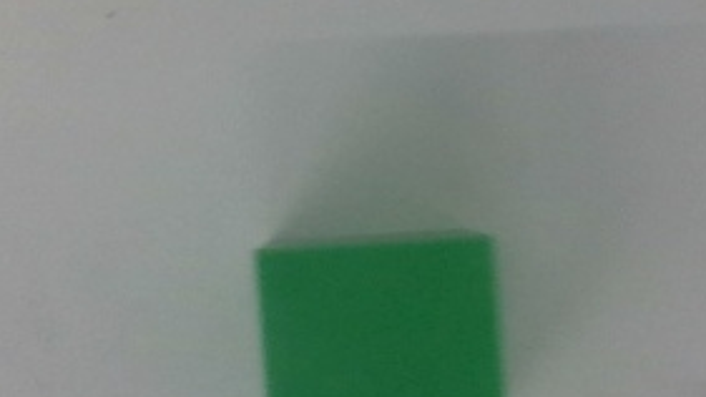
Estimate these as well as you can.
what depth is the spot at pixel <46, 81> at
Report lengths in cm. That's 27.3cm.
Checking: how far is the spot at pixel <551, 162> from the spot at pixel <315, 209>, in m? Around 0.058m, point to point.
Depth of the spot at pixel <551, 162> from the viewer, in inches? I'd estimate 10.7in.
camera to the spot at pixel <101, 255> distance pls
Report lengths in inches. Roughly 10.7in from the viewpoint.
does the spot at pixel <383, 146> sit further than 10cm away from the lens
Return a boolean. True
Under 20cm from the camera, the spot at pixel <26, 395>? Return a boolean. False
